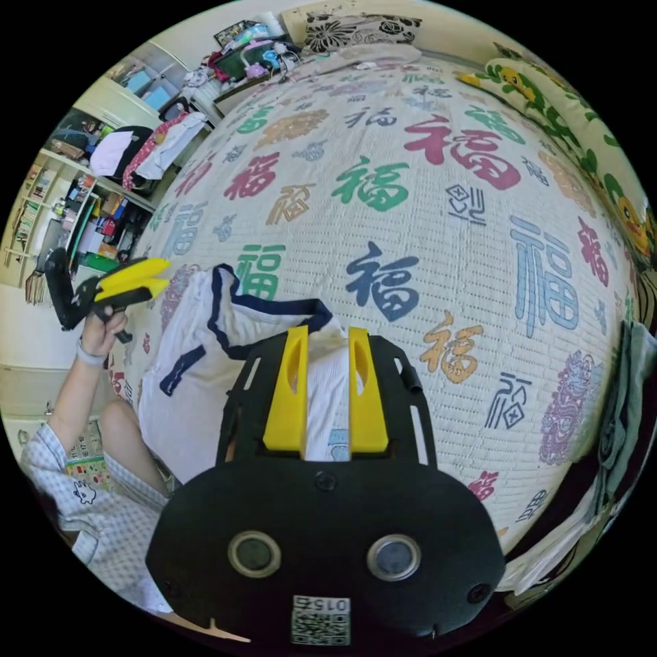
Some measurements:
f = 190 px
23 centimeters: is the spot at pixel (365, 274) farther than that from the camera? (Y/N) N
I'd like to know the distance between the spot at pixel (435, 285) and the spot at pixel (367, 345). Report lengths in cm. It comes to 10.8 centimeters.
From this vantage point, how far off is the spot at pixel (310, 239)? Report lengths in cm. It's roughly 19.6 centimeters from the lens.
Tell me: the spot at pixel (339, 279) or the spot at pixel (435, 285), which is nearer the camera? It's the spot at pixel (435, 285).
